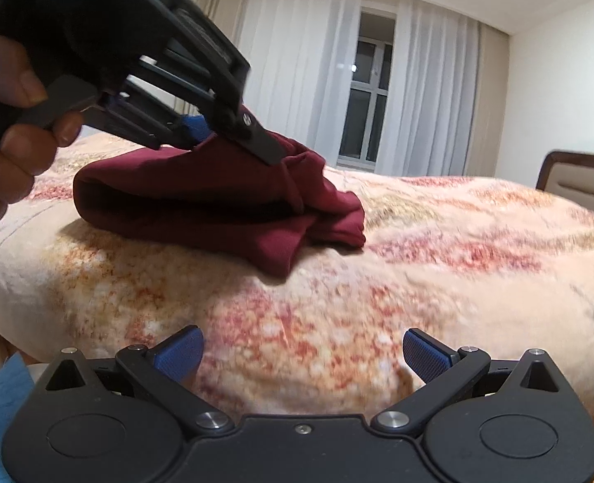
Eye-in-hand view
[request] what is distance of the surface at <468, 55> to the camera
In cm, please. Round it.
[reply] 234 cm
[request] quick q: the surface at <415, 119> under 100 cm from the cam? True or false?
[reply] false
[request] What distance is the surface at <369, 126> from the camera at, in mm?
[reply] 3347 mm
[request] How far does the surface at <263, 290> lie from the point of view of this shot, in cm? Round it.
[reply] 18 cm
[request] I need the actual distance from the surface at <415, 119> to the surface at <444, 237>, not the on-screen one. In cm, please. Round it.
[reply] 271 cm
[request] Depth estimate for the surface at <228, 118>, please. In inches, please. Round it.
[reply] 5 in
